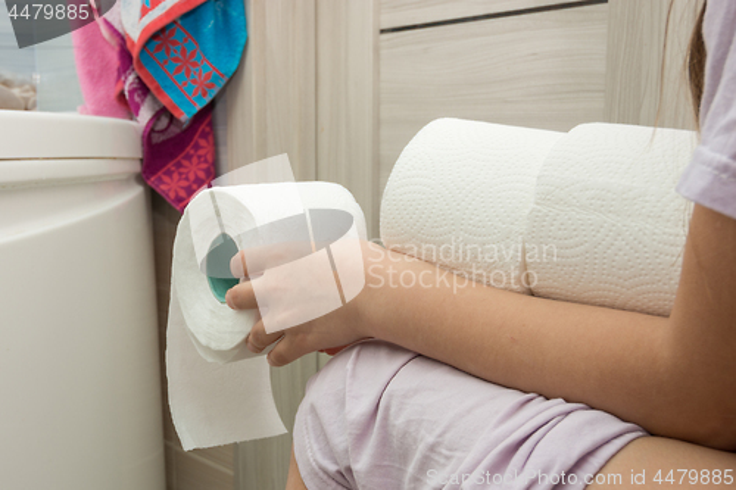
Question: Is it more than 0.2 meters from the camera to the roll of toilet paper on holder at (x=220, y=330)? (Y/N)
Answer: Y

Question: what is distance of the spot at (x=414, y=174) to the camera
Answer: 0.334 meters, roughly.

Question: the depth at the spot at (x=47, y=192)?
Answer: Estimated at 0.453 meters.

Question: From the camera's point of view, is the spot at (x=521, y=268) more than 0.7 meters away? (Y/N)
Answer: N

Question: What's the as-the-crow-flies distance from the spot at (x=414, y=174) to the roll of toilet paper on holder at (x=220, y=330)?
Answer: Roughly 0.138 meters.

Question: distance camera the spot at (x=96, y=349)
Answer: Somewhere near 0.505 meters.

